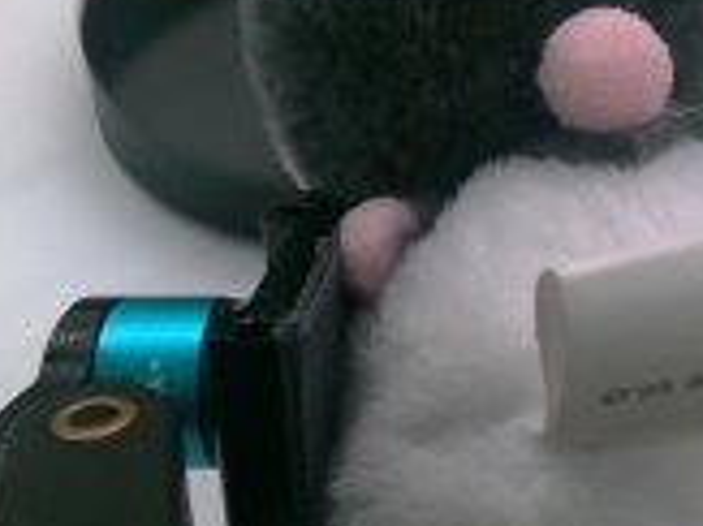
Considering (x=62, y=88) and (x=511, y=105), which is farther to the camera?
(x=62, y=88)

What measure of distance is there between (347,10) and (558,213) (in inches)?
1.15

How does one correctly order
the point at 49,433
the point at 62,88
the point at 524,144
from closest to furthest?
the point at 49,433
the point at 524,144
the point at 62,88

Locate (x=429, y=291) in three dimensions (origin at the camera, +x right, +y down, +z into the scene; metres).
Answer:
(0.008, 0.003, 0.092)

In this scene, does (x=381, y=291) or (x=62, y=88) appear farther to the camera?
(x=62, y=88)

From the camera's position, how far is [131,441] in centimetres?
7.3

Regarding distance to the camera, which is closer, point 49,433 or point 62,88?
point 49,433

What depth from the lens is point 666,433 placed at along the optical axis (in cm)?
7.9

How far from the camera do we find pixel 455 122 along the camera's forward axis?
0.095 m

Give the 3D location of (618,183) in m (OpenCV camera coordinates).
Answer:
(0.026, -0.008, 0.089)

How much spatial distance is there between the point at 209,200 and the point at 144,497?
0.683 ft

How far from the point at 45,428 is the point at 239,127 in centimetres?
23.9

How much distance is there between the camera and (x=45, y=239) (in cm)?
28.0

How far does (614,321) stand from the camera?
0.243 ft

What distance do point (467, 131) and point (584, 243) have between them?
0.71 inches

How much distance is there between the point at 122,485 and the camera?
0.067 m

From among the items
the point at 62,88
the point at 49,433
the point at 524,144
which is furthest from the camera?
the point at 62,88

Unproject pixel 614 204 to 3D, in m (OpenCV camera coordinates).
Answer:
(0.025, -0.006, 0.087)

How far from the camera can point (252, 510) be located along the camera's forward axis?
0.087m

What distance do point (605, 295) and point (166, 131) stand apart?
0.247 meters

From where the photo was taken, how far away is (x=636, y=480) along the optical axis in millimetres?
80

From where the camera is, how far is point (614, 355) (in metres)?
0.075
